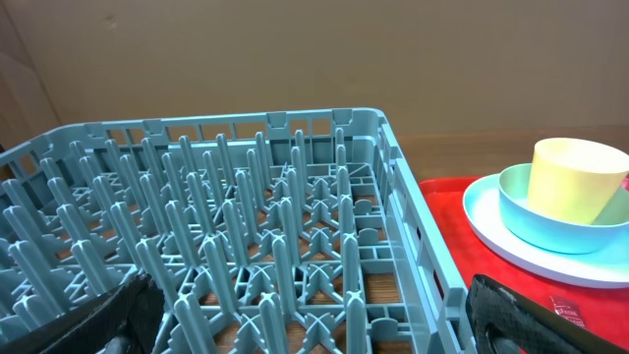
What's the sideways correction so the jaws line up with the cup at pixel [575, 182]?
right by 24.3 centimetres
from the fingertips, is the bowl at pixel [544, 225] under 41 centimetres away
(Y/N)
Y
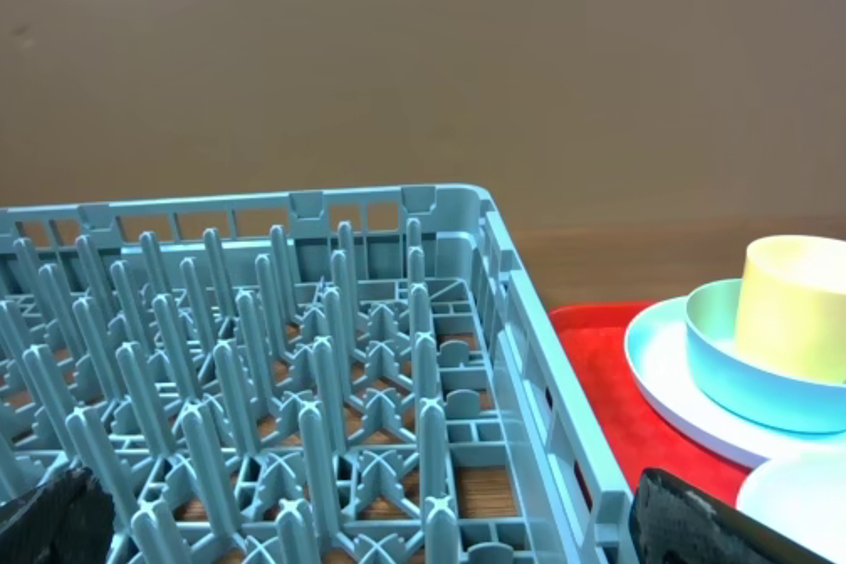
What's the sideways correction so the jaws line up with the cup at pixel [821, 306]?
right by 24.4 centimetres
